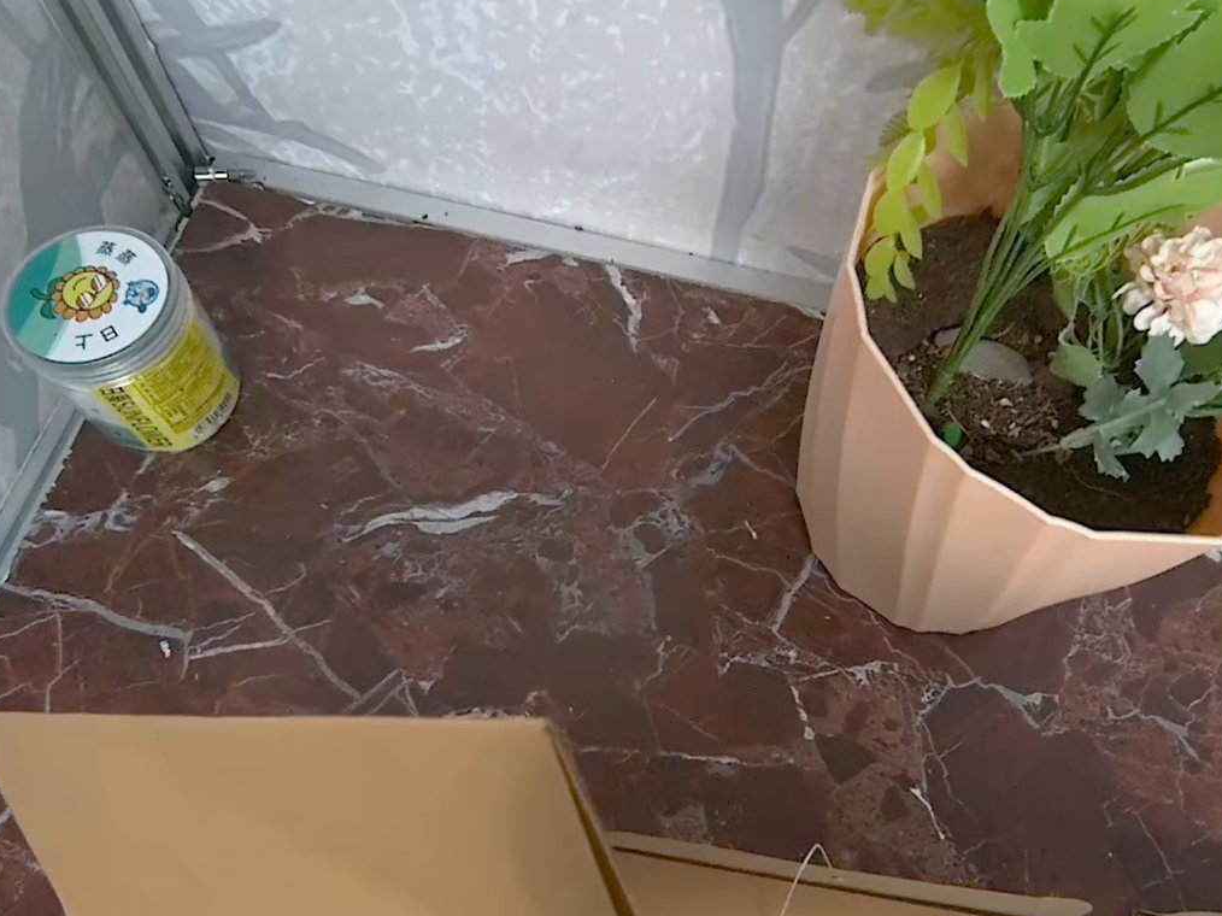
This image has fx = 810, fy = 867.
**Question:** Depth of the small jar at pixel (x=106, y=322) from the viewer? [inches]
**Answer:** The depth is 15.7 in.

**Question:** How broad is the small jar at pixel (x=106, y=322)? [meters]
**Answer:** I'd say 0.079 m.

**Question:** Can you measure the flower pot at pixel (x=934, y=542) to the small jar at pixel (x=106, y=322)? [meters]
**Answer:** Roughly 0.402 m in a straight line.

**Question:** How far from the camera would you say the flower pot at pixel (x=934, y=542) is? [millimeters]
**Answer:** 335 mm from the camera.

